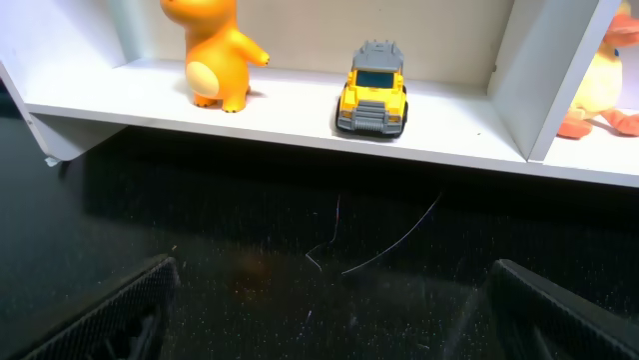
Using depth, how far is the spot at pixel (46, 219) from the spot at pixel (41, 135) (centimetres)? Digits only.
12.1
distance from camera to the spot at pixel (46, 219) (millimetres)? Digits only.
340
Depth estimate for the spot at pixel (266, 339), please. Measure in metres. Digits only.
0.236
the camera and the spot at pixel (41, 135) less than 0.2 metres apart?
Nope.
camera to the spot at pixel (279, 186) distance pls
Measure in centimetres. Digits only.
39.3
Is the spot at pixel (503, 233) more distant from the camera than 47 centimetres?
Nope.
